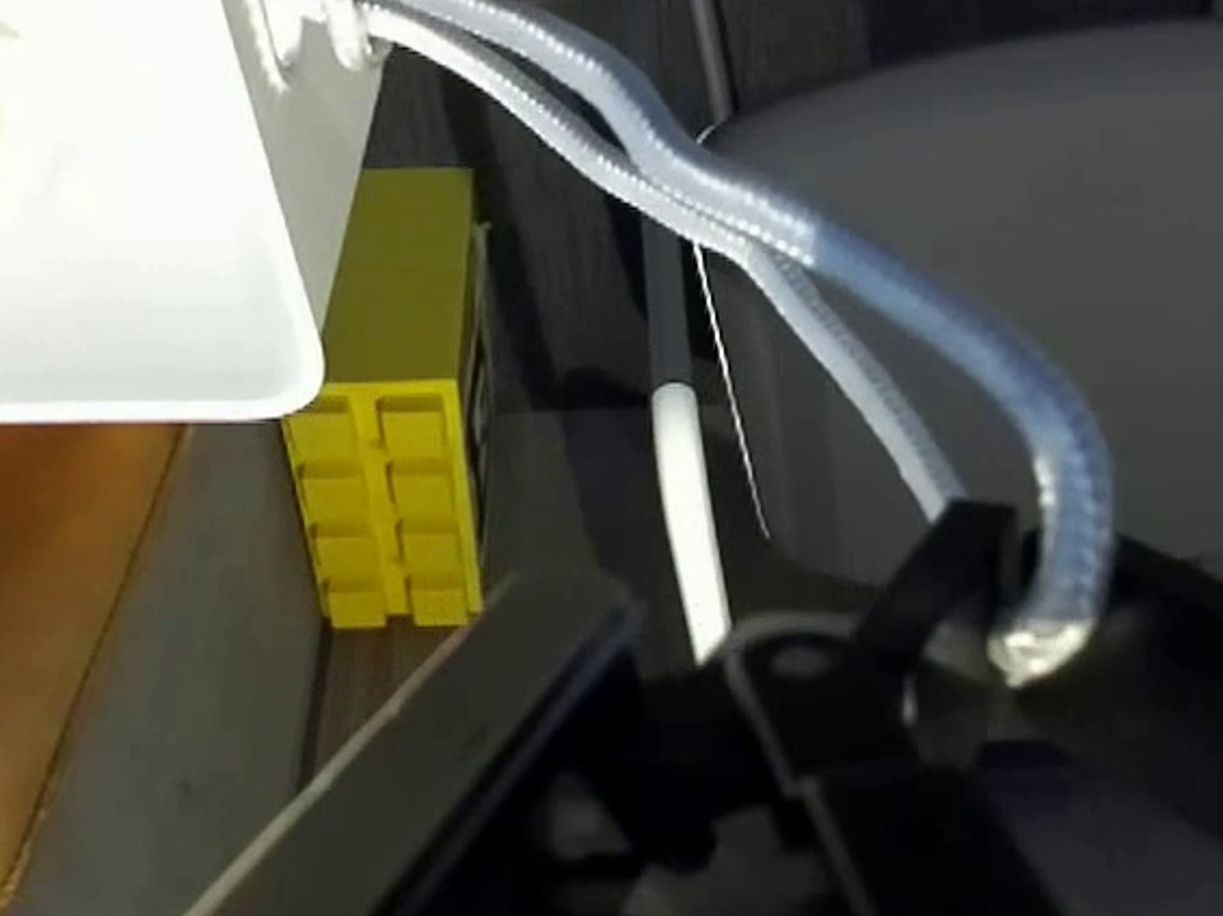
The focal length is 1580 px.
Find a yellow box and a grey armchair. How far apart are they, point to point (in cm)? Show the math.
Yellow box: at (387, 385), depth ≈ 127.6 cm
Grey armchair: at (1092, 234), depth ≈ 99.6 cm
Offset in the image plane ≈ 51.3 cm
Depth offset = 127.6 - 99.6 = 28.0 cm
Straight-line distance = √(offset in the image plane² + depth offset²) = √(51.3² + 28.0²) = 58.4 cm
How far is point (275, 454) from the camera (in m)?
1.299
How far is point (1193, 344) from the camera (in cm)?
106.7
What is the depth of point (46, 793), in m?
0.511
